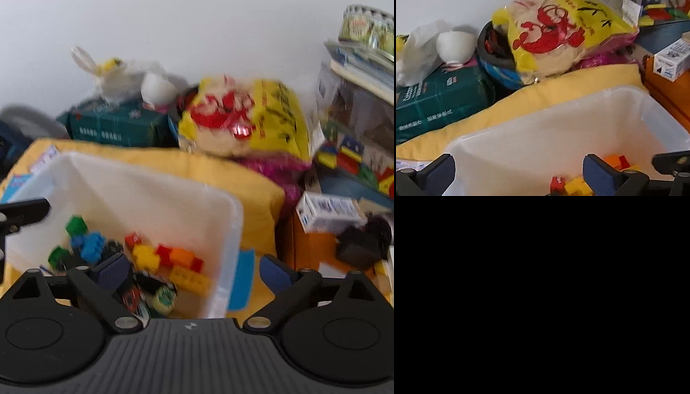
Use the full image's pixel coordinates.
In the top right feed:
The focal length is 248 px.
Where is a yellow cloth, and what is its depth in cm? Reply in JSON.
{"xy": [552, 86], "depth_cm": 45.7}
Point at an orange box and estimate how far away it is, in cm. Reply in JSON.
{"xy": [684, 99], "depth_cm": 34.8}
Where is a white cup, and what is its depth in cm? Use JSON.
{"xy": [456, 47], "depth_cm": 52.0}
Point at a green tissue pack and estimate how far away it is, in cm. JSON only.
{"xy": [433, 105], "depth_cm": 49.4}
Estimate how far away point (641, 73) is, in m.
0.454
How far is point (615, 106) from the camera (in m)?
0.312
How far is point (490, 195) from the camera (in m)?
0.331
